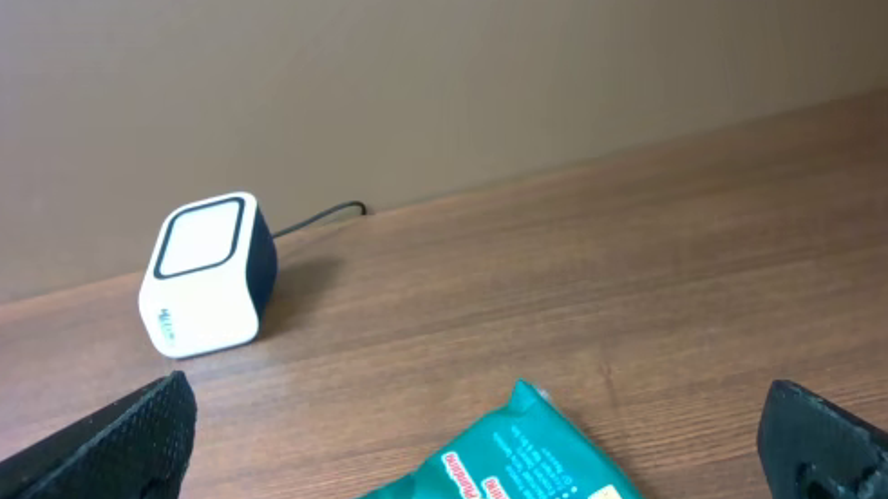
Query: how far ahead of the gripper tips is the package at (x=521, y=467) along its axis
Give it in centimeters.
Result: 12.0cm.
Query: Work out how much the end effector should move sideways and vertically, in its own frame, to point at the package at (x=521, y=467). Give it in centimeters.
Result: Right: 2.0cm; down: 15.6cm.
